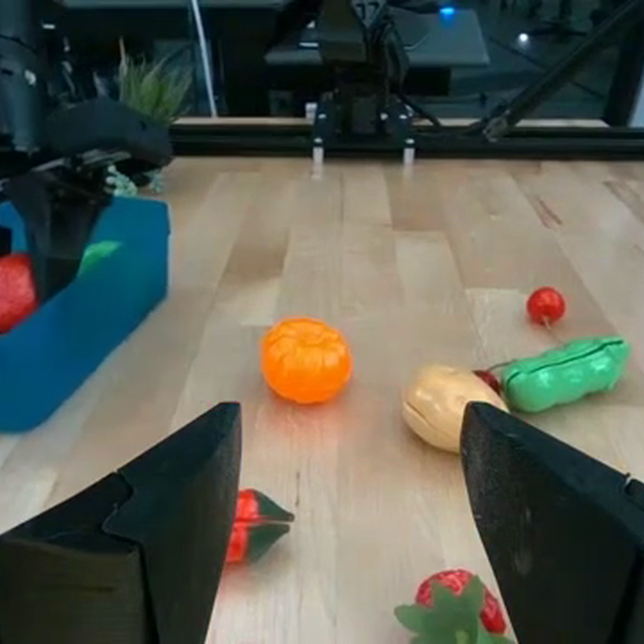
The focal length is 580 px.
Measuring in pixels up from the bottom edge of the photo, is the strawberry at (x=453, y=614) at a greater height than the yellow pear-shaped toy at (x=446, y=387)?
A: no B: yes
A: no
To slide the yellow pear-shaped toy toward the centre of the photo, which side of it should you push on, right or left?
A: left B: right
B: right
If the wrist camera were rolled a half turn about its viewing axis before the shot, which side of the yellow pear-shaped toy would the orange at (x=306, y=358) appear on, left or right?
A: left B: right
B: right
Suppose both were swapped for identical balls at the same spots. Which ball would appear larger, the strawberry at (x=453, y=614) or the orange at (x=306, y=358)?
A: the orange B: the strawberry
B: the strawberry
For a vector drawn from the orange at (x=306, y=358) to the strawberry at (x=453, y=614) in image coordinates, does its horizontal component point left or right?
A: left B: right
B: right
Rotate the picture 90 degrees anticlockwise: which edge, bottom or top, is the strawberry at (x=453, y=614) now closer to?
A: top B: bottom
A: top
